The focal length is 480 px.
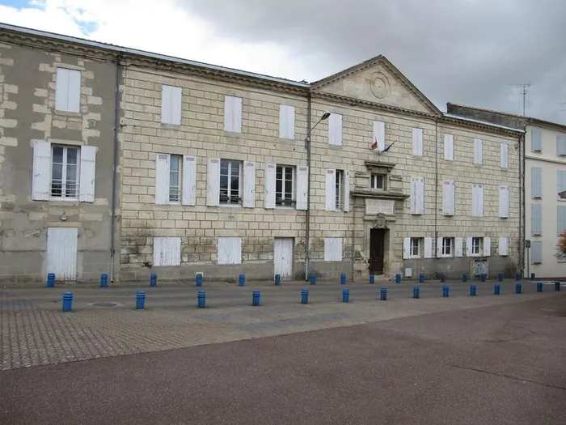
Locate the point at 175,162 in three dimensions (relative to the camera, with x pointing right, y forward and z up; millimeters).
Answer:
(-4490, 20266, 2101)

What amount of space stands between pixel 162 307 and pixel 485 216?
24028mm

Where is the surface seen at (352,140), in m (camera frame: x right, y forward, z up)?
(3.55, 24.81, 3.69)

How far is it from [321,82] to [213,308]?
14191mm

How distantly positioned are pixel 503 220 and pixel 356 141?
43.9ft

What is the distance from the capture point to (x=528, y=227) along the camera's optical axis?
108 ft

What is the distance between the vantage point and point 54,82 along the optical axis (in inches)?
706

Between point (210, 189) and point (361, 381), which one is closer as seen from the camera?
point (361, 381)

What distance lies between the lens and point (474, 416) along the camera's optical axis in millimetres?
5750

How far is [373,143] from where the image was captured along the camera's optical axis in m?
25.4

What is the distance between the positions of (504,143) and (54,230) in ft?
89.9

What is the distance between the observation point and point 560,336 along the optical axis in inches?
444

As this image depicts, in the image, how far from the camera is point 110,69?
18.9m

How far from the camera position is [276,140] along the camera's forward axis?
22.4 m

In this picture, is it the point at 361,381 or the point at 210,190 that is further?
the point at 210,190

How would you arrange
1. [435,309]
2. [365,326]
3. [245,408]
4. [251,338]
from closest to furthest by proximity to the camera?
[245,408]
[251,338]
[365,326]
[435,309]

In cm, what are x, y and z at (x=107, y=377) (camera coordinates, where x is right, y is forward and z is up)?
(-239, 661, -225)

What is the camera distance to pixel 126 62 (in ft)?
62.6

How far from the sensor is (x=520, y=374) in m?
7.70

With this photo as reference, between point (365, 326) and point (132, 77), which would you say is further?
point (132, 77)

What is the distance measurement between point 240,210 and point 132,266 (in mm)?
5175

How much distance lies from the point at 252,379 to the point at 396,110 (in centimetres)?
2214

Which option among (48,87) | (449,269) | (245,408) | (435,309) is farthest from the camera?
(449,269)
